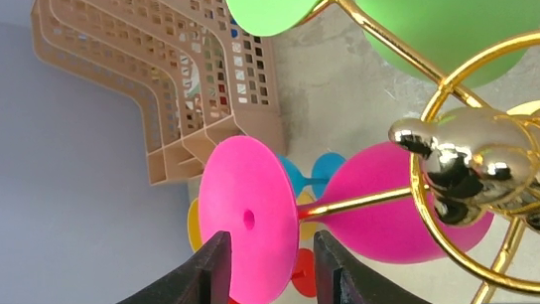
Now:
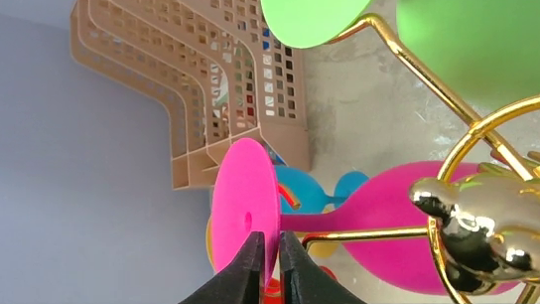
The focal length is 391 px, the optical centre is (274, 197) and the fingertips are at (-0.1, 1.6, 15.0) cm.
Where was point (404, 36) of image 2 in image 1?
[367, 11]
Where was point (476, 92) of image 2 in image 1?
[436, 60]
